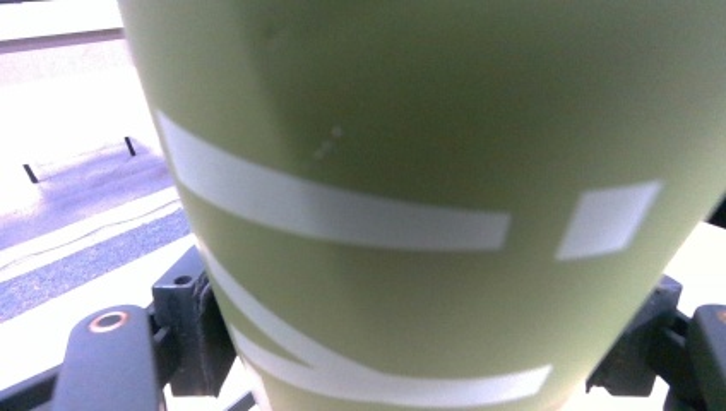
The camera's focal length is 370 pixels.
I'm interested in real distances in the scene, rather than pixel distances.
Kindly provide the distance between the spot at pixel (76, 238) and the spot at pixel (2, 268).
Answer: approx. 22.1 cm
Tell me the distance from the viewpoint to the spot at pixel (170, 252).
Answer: approx. 36.8 cm
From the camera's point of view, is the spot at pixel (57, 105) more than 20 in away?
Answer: yes
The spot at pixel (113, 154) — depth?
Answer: approx. 200.2 cm
